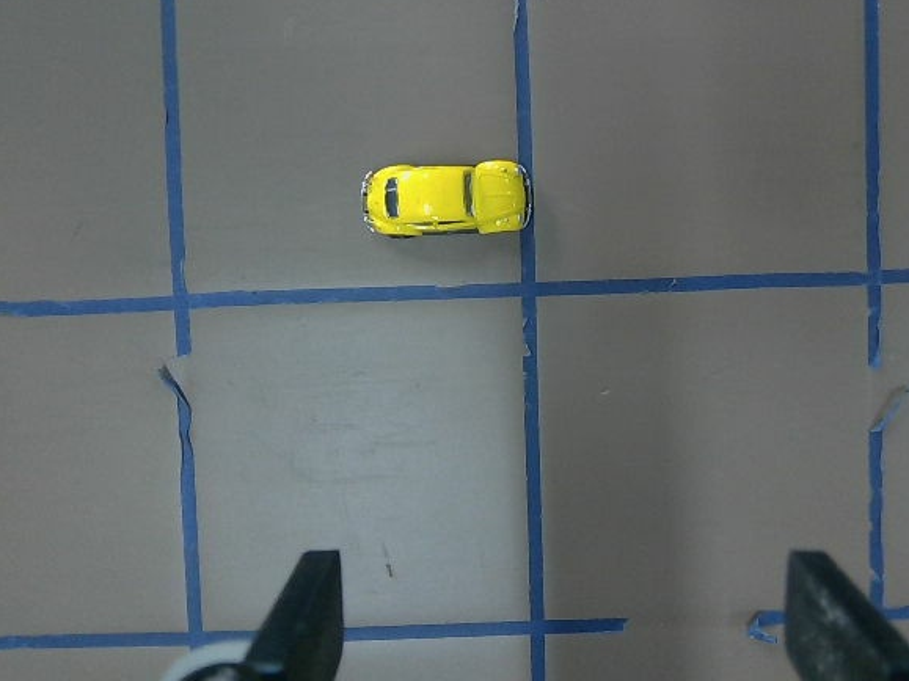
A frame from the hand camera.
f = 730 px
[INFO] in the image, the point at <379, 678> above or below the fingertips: Below.
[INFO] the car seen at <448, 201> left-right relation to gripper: Left.
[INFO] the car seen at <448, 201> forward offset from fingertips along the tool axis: 31.5 centimeters.
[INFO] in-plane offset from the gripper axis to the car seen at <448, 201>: Left 4.9 centimeters and up 9.0 centimeters.
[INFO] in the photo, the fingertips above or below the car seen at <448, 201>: Below.
